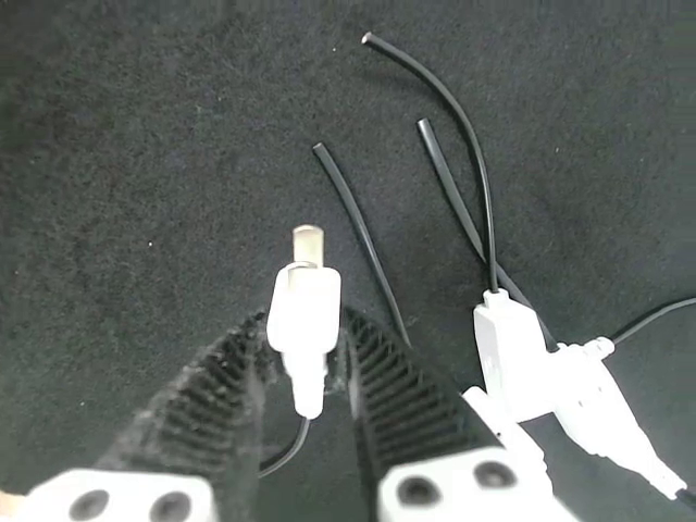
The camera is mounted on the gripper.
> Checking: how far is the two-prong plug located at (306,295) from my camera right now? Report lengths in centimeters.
Its depth is about 12.0 cm.
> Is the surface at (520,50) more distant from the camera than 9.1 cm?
yep
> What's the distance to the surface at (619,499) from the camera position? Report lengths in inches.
About 11.0 in from the camera.
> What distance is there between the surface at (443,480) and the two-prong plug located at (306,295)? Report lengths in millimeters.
56 mm or so.
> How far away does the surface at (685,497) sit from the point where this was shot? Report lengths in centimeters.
That's 21.0 cm.
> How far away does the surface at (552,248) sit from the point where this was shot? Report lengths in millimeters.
Approximately 231 mm.
